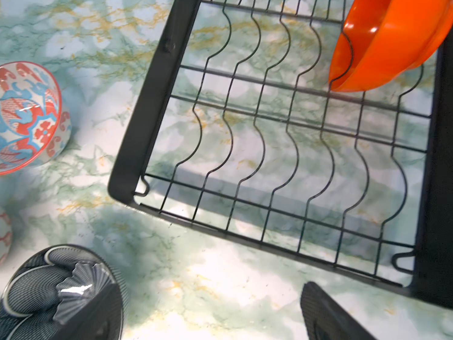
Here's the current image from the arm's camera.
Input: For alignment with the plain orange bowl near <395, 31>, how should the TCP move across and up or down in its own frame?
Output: 140mm right; 112mm up
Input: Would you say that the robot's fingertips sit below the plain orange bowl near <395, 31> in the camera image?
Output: yep
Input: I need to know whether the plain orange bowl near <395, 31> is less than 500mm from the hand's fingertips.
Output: yep
